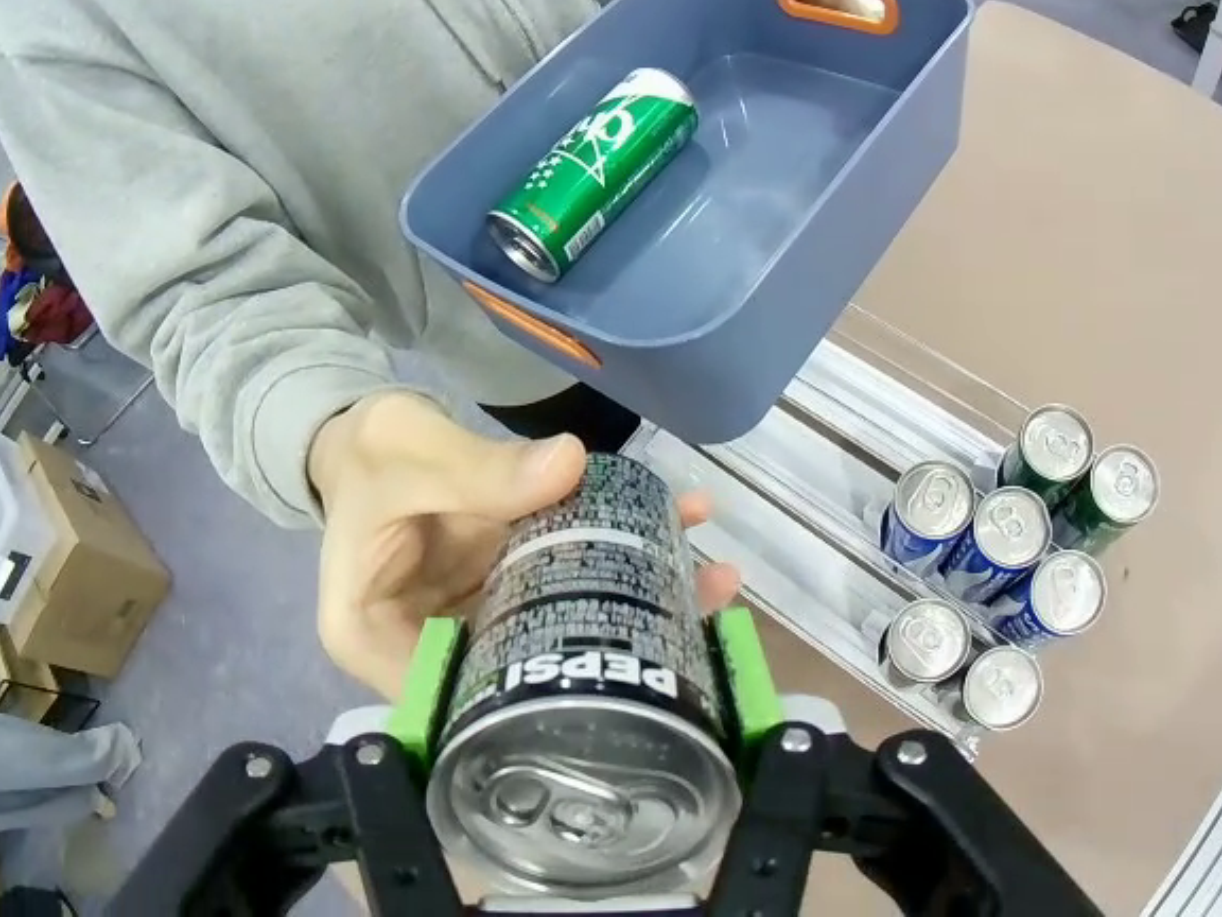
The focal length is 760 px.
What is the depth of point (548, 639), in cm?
11.2
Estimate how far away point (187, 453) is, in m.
2.024
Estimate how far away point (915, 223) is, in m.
0.663
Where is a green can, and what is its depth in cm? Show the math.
Location: (595, 172)
Opposite edges: (563, 139), (629, 202)
Span in pixels = √((629 − 563)² + (202 − 139)²) = 91 px
Real span ≈ 4.9 cm
Depth = focal length × real span / span in pixels = 760 × 4.9 / 91 = 40.9 cm
